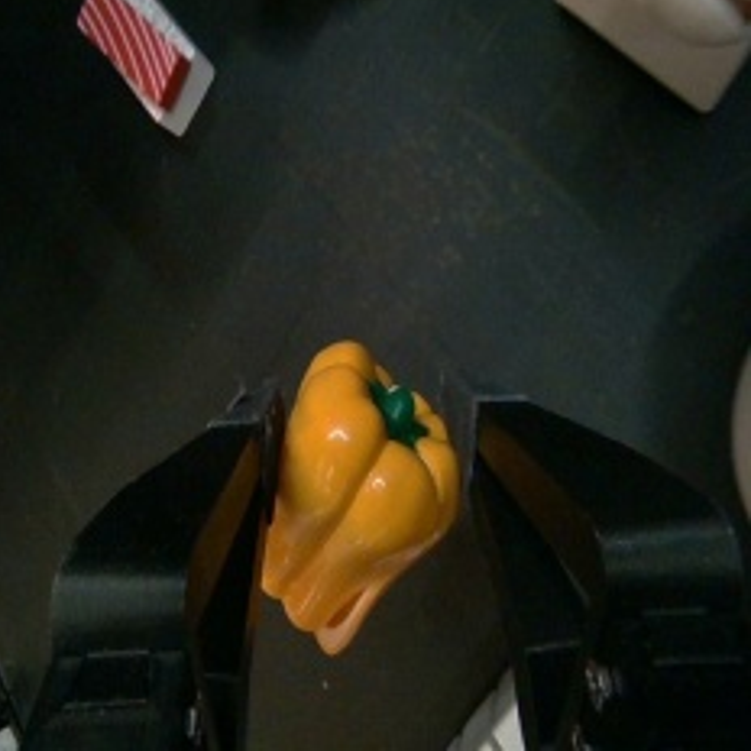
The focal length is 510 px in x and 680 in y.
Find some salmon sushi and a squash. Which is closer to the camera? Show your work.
Salmon sushi: pixel (144, 50), depth ~ 27.2 cm
Squash: pixel (360, 493), depth ~ 11.7 cm
Compare the depths: 11.7 < 27.2
Closer: squash
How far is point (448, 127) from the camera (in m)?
0.237
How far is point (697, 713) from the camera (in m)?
0.063
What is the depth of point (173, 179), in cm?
29.8
